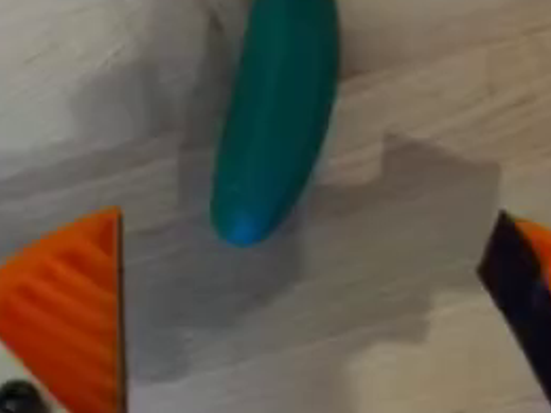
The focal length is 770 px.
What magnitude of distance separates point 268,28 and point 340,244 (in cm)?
8.7

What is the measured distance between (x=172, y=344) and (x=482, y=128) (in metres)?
0.136

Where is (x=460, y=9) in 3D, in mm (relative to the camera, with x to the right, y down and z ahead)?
(62, -67, 290)

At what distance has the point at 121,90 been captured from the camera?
26.6 cm

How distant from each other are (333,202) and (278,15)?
0.075 metres

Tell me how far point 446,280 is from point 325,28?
111 mm

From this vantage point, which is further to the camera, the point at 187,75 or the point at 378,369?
the point at 378,369

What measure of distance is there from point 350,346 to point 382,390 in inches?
0.89

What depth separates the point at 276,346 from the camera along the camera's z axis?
0.964 ft

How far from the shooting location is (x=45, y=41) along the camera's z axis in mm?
257

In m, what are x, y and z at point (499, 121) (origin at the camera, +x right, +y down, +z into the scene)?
(0.077, -0.030, 0.300)

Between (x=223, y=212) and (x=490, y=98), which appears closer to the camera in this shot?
(x=223, y=212)

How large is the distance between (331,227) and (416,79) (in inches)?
2.33

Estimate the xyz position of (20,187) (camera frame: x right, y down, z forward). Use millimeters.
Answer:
(-89, -7, 262)

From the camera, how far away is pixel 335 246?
11.54 inches

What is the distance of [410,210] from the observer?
298 millimetres

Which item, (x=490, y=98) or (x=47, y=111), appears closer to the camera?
(x=47, y=111)

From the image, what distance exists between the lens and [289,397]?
0.978ft

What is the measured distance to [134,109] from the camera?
0.267 m

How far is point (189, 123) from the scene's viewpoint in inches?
10.70

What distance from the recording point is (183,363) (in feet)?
0.939
